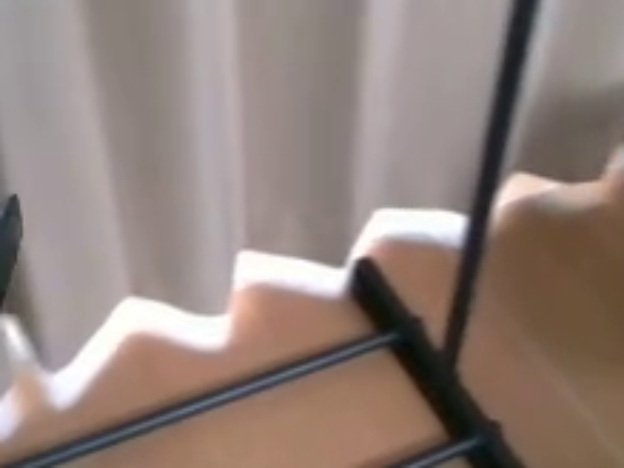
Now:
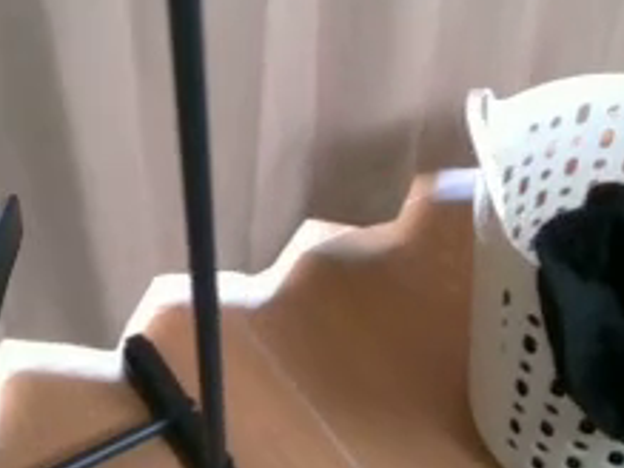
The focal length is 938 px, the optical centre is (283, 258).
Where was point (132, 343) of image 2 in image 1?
[360, 264]
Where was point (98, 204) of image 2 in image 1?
[361, 126]
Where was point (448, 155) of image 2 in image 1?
out of view
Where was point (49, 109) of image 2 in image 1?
[344, 32]
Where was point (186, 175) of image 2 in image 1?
[501, 84]
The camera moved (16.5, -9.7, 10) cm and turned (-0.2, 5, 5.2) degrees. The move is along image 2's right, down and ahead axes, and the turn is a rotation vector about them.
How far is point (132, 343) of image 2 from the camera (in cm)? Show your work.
Same point in image 1: (360, 264)
Lens distortion: small
Without the rotation = (360, 264) rotated by (0.2, -5, -5.2) degrees = (278, 257)
Parallax in x = 278 - 132 = 146 px
Pixels from centre = 278 - 283 = -5 px
Depth = (focal length * move right - pixels from centre * move ahead) / parallax = (938 * 16.5 - (-5) * 10) / 146 = (15477 - (-50)) / 146 = 15527 / 146 = 106.3 cm
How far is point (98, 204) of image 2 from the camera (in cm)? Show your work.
Same point in image 1: (361, 126)
Lens distortion: small
Without the rotation = (361, 126) rotated by (0.2, -5, -5.2) degrees = (267, 120)
Parallax in x = 267 - 98 = 169 px
Pixels from centre = 267 - 283 = -16 px
Depth = (focal length * move right - pixels from centre * move ahead) / parallax = (938 * 16.5 - (-16) * 10) / 169 = (15477 - (-160)) / 169 = 15637 / 169 = 92.5 cm
